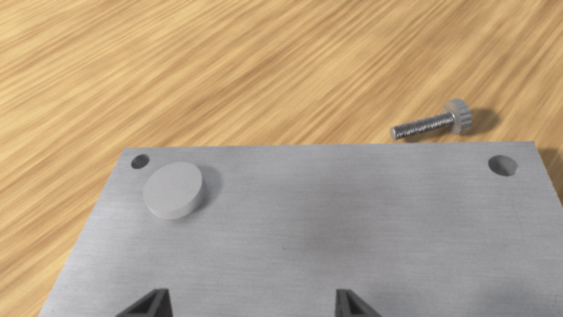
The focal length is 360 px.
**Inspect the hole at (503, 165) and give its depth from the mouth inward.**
around 11 millimetres

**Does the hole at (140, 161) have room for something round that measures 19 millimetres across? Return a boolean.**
false

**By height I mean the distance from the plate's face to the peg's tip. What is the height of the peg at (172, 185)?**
around 7 millimetres

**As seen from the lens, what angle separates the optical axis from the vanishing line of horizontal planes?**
around 49 deg

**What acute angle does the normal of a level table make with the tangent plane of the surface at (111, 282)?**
around 90 deg

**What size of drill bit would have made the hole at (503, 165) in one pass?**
around 13 millimetres

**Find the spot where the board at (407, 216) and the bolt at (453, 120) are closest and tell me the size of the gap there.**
around 7 millimetres

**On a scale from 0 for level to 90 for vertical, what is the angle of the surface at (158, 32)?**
around 0 deg

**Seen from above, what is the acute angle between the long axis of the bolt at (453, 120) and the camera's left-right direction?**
around 12 deg

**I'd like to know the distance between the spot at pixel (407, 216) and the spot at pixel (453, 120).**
around 69 millimetres

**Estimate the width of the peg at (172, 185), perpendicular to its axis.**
around 30 millimetres

